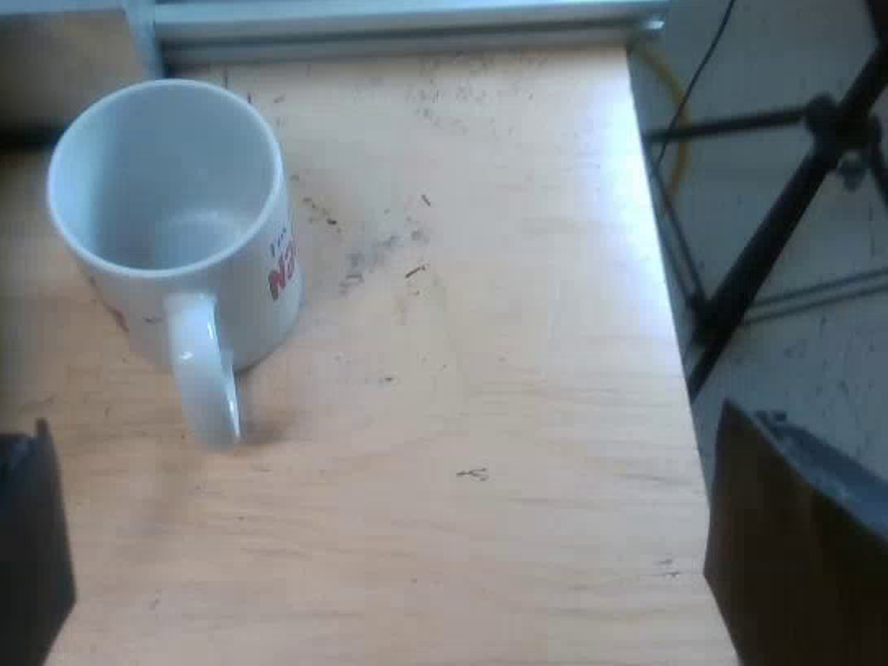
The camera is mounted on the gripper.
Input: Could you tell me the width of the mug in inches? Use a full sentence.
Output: A gripper closing on the mug needs an opening of about 3.1 in.
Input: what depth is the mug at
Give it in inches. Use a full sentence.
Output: Along the camera's viewing axis, the mug is 16.4 in out.
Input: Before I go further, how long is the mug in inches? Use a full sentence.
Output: End to end, the mug spans about 4.8 in.
